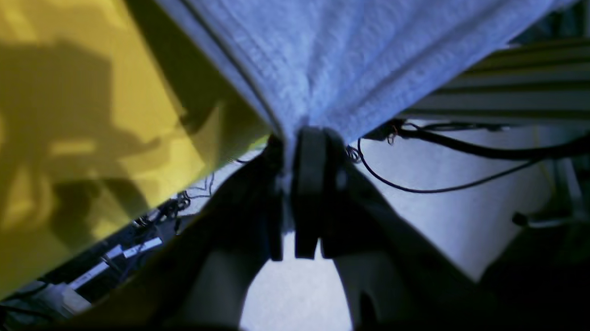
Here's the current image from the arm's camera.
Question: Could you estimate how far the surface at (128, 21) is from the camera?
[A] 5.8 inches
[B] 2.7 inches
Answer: [A]

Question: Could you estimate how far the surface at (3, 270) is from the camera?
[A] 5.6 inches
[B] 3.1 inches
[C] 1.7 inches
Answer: [A]

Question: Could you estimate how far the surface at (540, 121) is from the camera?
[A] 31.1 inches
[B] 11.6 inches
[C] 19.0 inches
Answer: [B]

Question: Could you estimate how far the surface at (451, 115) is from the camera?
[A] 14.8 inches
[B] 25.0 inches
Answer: [A]

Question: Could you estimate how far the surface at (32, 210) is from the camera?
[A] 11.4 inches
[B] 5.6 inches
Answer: [B]

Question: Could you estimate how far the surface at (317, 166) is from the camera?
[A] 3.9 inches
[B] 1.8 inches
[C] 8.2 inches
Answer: [A]

